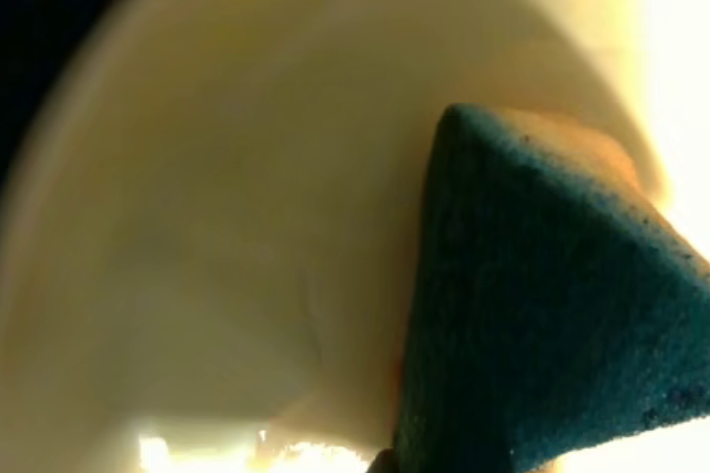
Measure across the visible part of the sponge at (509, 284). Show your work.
Actual span ≈ 5.4 cm
Endpoints: (438, 127), (583, 447)
Span in pixels = √((583 − 438)² + (447 − 127)²) = 351 px
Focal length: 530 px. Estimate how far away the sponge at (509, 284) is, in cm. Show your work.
Distance = focal length × actual span / span in pixels = 530 × 5.4 / 351 = 8.2 cm
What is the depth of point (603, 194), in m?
0.078
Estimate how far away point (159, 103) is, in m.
0.074
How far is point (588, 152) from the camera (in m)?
0.090
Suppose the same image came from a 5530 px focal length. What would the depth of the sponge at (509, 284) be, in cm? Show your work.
Distance = focal length × actual span / span in pixels = 5530 × 5.4 / 351 = 85.1 cm
